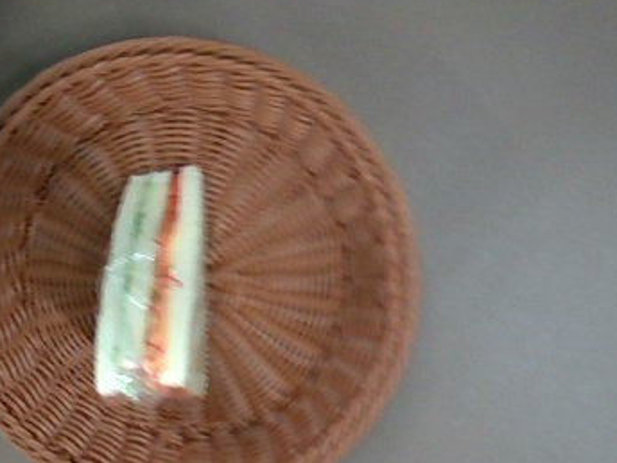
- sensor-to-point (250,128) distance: 44.7 cm.
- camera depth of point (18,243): 44.6 cm.
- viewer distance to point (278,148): 44.9 cm.
